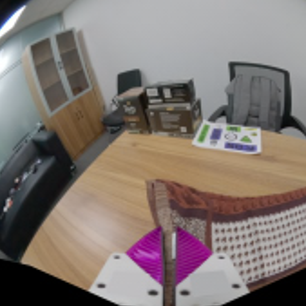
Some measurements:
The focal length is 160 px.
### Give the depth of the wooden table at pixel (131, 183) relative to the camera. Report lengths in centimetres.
~38.0 cm

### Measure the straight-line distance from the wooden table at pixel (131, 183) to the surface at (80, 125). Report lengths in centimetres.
~198.1 cm

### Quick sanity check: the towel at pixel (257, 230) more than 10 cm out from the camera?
yep

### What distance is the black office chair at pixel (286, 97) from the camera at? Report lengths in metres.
~0.640 m

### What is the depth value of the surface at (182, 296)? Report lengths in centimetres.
~5.4 cm

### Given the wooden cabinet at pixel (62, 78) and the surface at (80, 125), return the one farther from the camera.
the surface at (80, 125)

